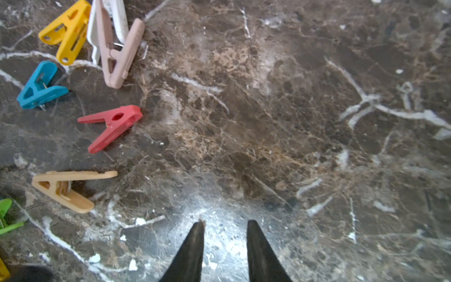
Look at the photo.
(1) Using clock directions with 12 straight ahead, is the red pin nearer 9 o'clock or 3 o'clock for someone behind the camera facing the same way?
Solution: 9 o'clock.
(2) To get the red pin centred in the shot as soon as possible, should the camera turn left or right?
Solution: Left.
